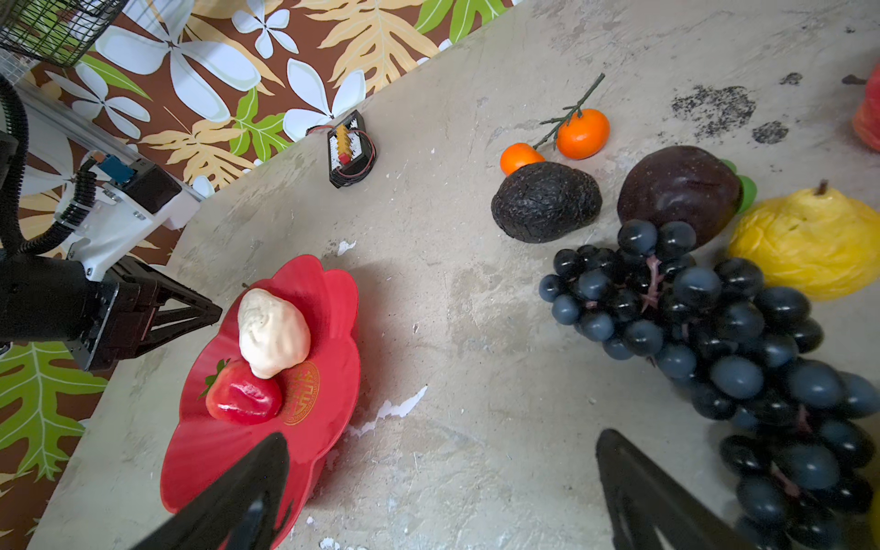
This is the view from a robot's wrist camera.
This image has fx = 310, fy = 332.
Would a 0.22 m advance of the TCP along its approach vector fall short of the strawberry? -> no
The dark round fruit: offset from the fingertips, in the hand frame? -> 0.137 m to the right / 0.050 m up / 0.111 m forward
Tell me whether the jaws would still fall short of the beige pear once pushed 0.3 m along their axis. -> no
the depth at the red flower-shaped fruit bowl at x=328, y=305? -> 0.335 m
Gripper needs to go left or right to reach the red flower-shaped fruit bowl? -> left
Is the beige pear to the gripper's left or to its right? -> left
